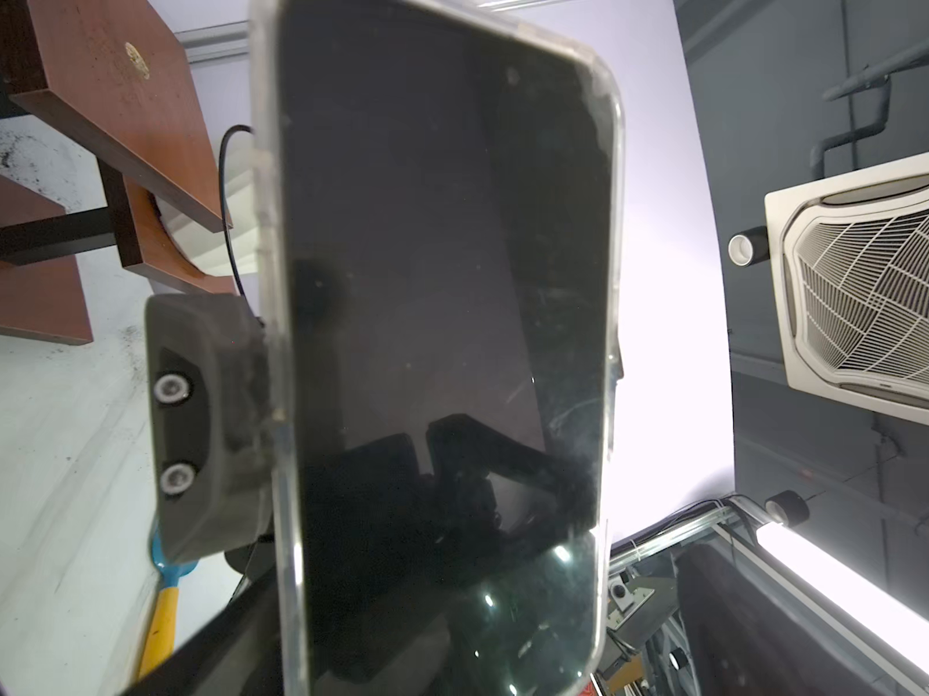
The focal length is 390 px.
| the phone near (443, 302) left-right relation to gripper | Left. |
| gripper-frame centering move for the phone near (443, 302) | 0.01 m to the left / 0.06 m up. |
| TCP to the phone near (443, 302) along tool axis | 0.01 m. |
